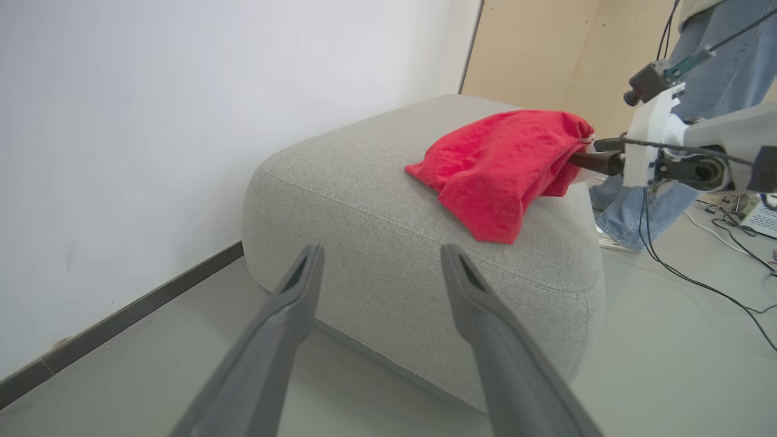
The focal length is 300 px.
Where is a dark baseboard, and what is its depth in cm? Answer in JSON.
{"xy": [140, 309], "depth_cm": 59.3}
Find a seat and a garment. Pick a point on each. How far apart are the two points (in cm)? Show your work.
Seat: at (365, 213), depth ≈ 40.7 cm
Garment: at (504, 163), depth ≈ 35.4 cm
Gap across the image ≈ 18.2 cm
Depth gap = 40.7 − 35.4 = 5.3 cm
Straight-line distance = √(gap across the image² + depth gap²) = √(18.2² + 5.3²) = 19.0 cm
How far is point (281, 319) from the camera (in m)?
0.073
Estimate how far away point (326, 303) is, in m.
0.479
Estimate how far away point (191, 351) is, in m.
0.564
